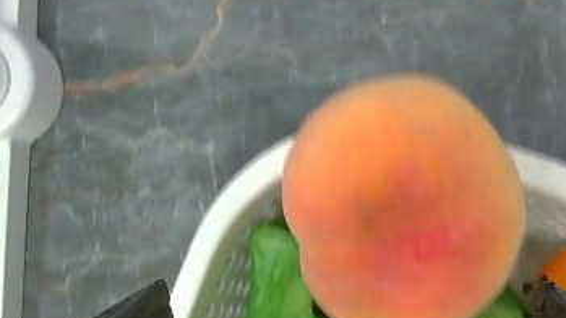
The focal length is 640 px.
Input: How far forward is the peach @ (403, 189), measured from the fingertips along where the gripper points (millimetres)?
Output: 32 millimetres
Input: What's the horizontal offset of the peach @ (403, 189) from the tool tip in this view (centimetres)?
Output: right by 1.4 centimetres
